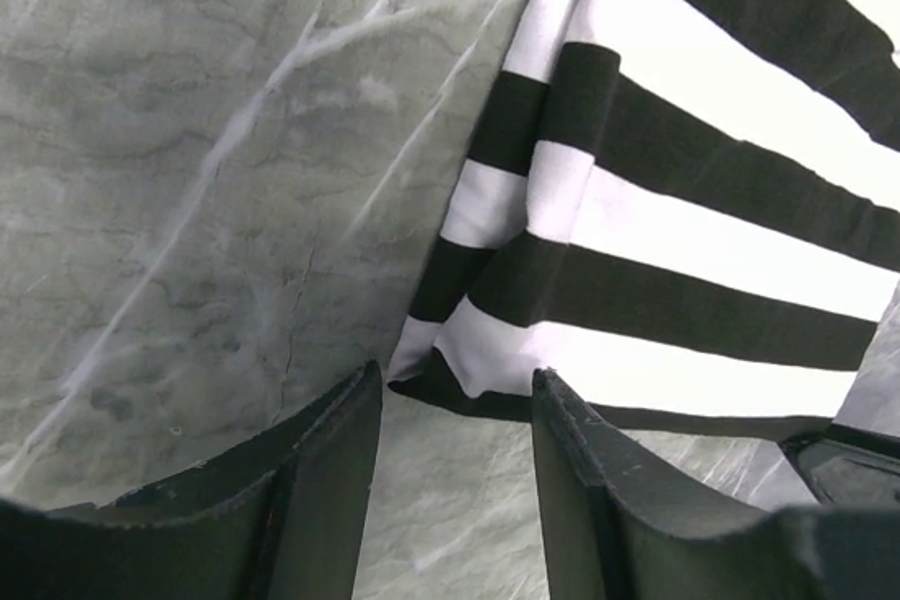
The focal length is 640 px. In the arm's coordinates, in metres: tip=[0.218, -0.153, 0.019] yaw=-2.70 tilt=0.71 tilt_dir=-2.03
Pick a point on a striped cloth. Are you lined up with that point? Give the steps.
Striped cloth: at (738, 104)
Spot straight below the gripper: (452, 380)
Offset right in the image ≈ 0.077 m
Offset up in the image ≈ 0.058 m
Image right, in the arm's axes = (cos(yaw), sin(yaw)) = (cos(-2.70), sin(-2.70)) = (-0.904, -0.427)
Image up, in the arm's axes = (-sin(yaw), cos(yaw)) = (0.427, -0.904)
Move = offset right * image right + offset up * image up = 0.077 * (-0.904, -0.427) + 0.058 * (0.427, -0.904) = (-0.045, -0.085) m
Goal = tip + move = (0.218, -0.153) + (-0.045, -0.085) = (0.173, -0.238) m
Distance to move = sqrt((-0.045)^2 + (-0.085)^2) = 0.096 m
Lined up (within 0.02 m)? 0.096 >= 0.02, so no
